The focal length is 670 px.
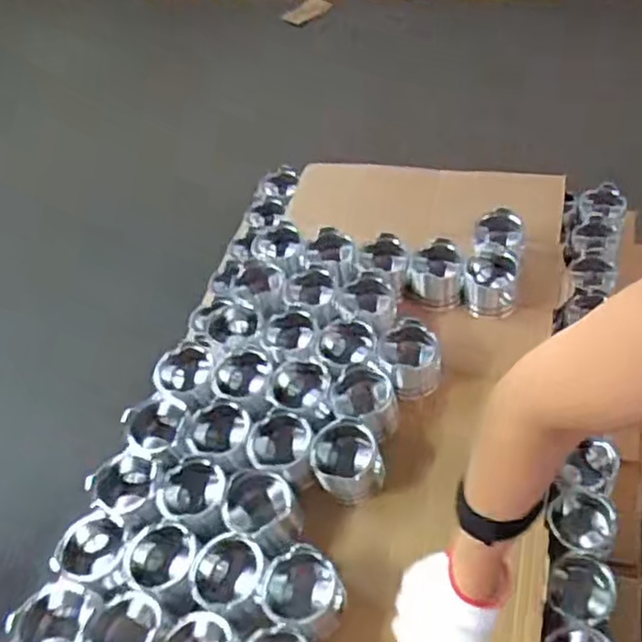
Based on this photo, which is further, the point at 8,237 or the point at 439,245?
the point at 8,237

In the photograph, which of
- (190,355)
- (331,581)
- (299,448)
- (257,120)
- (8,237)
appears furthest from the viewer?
(8,237)

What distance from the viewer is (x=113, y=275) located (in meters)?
2.000

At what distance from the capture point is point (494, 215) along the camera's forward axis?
3.870 feet

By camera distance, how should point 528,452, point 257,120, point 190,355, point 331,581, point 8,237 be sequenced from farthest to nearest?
point 8,237
point 257,120
point 190,355
point 331,581
point 528,452

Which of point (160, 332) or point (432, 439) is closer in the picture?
point (432, 439)

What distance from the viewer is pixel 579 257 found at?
1219 millimetres

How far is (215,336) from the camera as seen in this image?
3.696ft

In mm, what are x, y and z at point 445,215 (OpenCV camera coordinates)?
(283, -237, 1507)

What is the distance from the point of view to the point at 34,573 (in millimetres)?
2016

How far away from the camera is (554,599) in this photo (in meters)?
0.853

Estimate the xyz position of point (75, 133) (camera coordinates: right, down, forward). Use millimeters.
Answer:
(-615, -473, 1846)

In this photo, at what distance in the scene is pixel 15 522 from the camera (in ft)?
6.667

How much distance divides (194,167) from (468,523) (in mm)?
1544

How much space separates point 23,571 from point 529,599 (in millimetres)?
1661

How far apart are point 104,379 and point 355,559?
142.2cm

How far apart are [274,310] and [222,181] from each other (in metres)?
0.849

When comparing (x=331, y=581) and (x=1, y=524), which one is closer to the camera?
(x=331, y=581)

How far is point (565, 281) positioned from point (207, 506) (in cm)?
73.3

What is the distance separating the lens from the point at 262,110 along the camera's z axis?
5.739 ft

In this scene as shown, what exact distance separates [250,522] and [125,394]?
1329 mm

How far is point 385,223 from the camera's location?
5.119 feet

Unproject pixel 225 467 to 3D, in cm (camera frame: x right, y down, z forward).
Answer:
(-13.1, 20.5, 95.3)
